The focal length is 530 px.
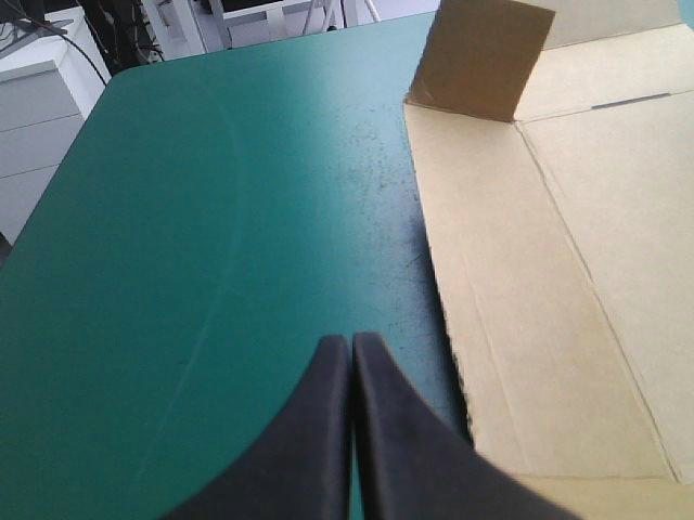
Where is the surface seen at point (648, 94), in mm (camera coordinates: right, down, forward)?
(227, -103, 402)

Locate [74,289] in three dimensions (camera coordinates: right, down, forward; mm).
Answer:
(-204, 43, 411)

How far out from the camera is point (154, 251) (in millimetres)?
429

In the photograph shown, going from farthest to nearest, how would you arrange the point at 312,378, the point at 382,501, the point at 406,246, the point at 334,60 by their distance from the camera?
1. the point at 334,60
2. the point at 406,246
3. the point at 312,378
4. the point at 382,501

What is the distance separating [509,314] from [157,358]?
0.722 feet

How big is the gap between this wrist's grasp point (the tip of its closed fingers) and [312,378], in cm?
2.6

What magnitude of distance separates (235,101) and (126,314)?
310 mm

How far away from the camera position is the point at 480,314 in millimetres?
289

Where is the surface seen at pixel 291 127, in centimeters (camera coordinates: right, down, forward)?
(-5.3, -10.8, 54.6)

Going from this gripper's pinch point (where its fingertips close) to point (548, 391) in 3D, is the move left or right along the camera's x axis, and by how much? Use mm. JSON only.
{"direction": "right", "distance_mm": 98}

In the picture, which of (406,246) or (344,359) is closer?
(344,359)

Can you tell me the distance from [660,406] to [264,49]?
24.22 inches

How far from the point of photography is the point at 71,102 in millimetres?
1502

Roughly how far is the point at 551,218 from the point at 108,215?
36.7cm

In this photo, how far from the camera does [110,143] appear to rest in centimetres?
58.0

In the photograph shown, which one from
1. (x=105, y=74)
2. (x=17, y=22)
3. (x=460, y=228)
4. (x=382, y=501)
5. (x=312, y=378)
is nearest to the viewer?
(x=382, y=501)

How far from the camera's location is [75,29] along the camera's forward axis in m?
1.638

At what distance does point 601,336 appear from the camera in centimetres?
28.1

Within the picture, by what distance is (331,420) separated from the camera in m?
0.082

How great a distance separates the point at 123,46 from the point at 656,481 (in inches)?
90.29

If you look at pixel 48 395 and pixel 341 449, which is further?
pixel 48 395

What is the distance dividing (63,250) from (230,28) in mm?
2870

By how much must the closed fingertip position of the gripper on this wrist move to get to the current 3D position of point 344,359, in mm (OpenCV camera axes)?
(-1, -7, -18)

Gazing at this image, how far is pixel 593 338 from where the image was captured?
0.919ft

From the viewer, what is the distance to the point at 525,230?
1.025ft

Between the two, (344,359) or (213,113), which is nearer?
(344,359)

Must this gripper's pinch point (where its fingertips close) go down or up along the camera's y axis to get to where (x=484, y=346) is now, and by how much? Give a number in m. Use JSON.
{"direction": "down", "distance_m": 0.027}
